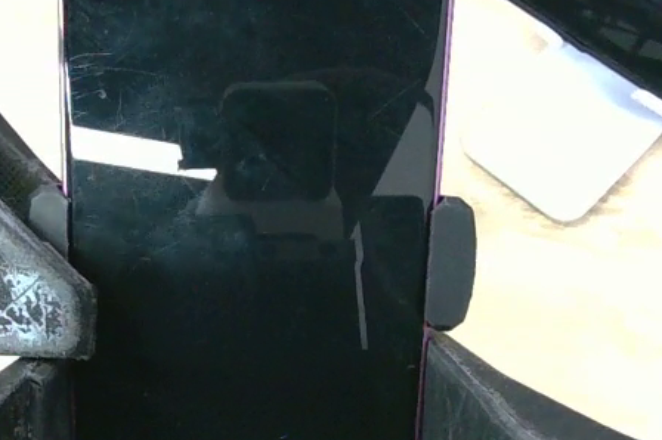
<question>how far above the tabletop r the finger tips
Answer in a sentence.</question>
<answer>The tips are 15.5cm up.</answer>
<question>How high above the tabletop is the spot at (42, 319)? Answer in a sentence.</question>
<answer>It's 19.9cm up.</answer>
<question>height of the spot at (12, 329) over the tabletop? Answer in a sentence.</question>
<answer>Its height is 19.9cm.</answer>
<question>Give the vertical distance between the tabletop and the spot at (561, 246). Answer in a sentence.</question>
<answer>Its height is 0.0cm.</answer>
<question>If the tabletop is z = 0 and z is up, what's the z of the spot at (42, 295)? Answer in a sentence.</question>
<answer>It's 20.1cm up.</answer>
